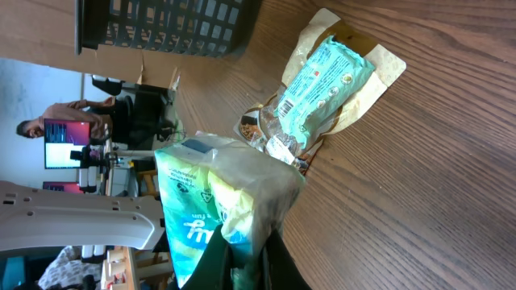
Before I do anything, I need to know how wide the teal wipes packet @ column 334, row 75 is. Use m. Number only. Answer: 0.066
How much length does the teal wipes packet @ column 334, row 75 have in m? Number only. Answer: 0.120
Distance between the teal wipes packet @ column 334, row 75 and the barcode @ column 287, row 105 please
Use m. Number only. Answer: 0.067
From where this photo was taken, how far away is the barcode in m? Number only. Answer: 0.328
